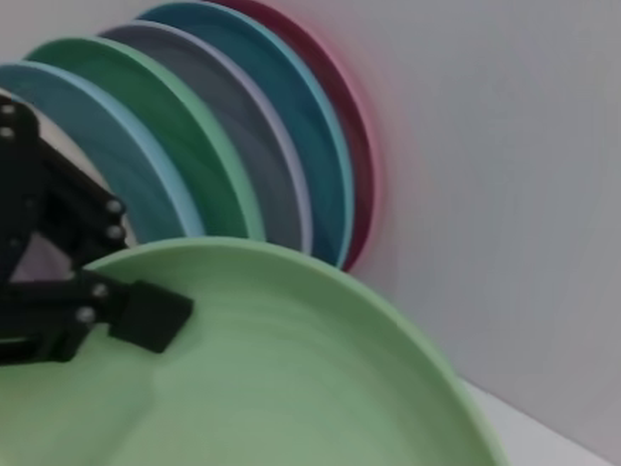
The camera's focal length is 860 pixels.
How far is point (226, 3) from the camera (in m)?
0.476
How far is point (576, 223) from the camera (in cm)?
41.7
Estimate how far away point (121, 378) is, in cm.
31.3
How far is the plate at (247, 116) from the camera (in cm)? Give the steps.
Physical size ≈ 13.1 cm
Opposite edges: (147, 22), (311, 223)
Size in pixels = √((311 − 147)² + (223 − 22)²) = 259 px
Distance = focal length × physical size ÷ size in pixels = 860 × 13.1 ÷ 259 = 43.5 cm
